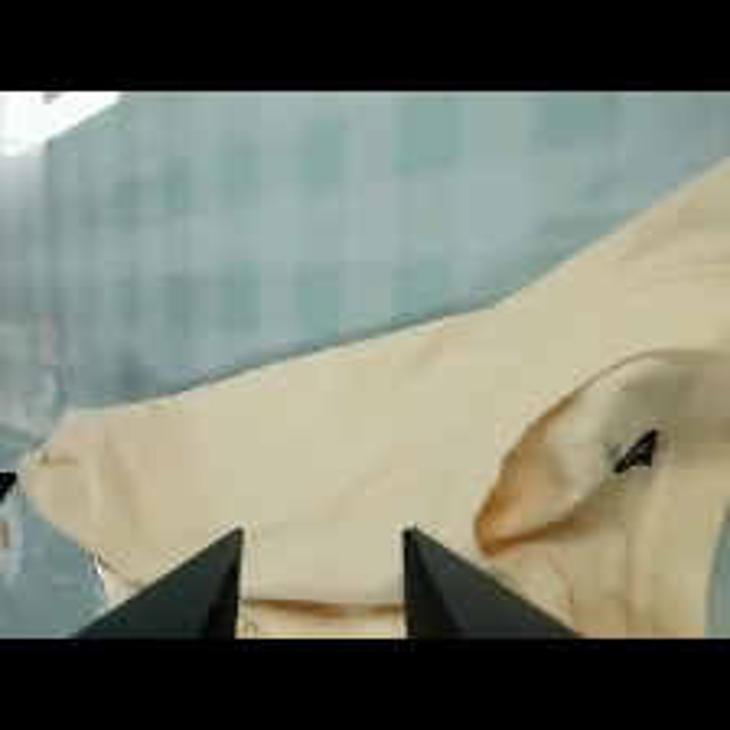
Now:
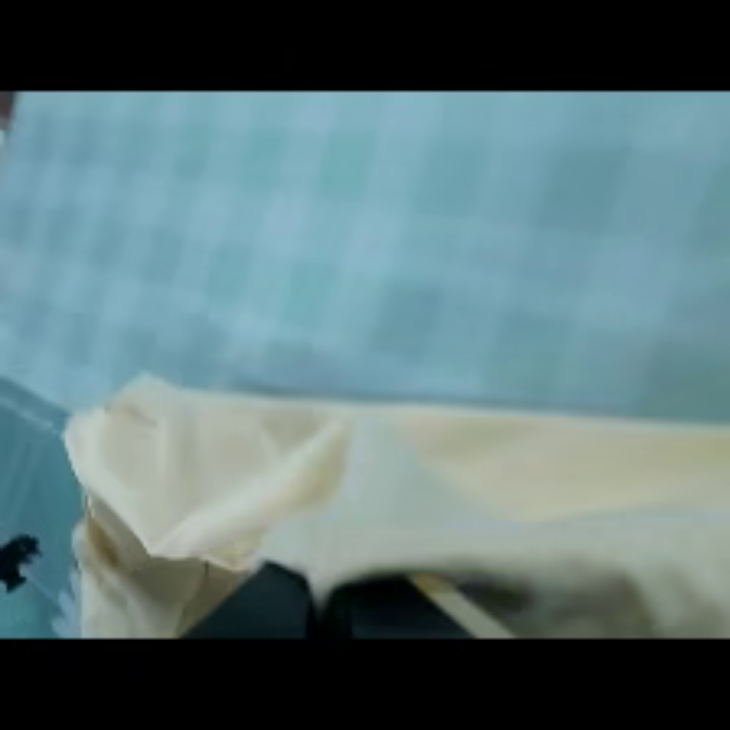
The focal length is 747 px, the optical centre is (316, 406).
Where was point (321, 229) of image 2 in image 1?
[168, 237]
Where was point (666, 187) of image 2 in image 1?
[365, 124]
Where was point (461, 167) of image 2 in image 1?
[238, 152]
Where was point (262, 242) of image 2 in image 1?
[137, 261]
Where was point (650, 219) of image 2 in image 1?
[362, 156]
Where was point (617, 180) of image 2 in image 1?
[335, 129]
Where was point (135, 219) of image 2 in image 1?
[56, 270]
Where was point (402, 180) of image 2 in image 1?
[206, 177]
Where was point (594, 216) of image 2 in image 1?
[329, 165]
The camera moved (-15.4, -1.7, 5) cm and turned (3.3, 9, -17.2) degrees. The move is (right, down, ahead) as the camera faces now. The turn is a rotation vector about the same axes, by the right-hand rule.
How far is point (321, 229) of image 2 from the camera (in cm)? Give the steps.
Same point in image 1: (168, 237)
Lens distortion: small
Without the rotation = (168, 237) rotated by (-3.3, -9, 17.2) degrees = (99, 221)
Disparity in x = 99 - 321 = -222 px
Pixels from centre = 99 - 316 = -217 px
Depth = (focal length × move right - pixels from centre × move ahead) / disparity = (747 × (-15.4) - (-217) × 5) / (-222) = (-11503.8 - (-1085)) / (-222) = -10418.8 / (-222) = 46.9 cm
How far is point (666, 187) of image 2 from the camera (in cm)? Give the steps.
Same point in image 1: (365, 124)
Lens distortion: small
Without the rotation = (365, 124) rotated by (-3.3, -9, 17.2) degrees = (322, 182)
Disparity in x = 322 - 666 = -344 px
Pixels from centre = 322 - 316 = 6 px
Depth = (focal length × move right - pixels from centre × move ahead) / disparity = (747 × (-15.4) - 6 × 5) / (-344) = (-11503.8 - 30) / (-344) = -11533.8 / (-344) = 33.5 cm
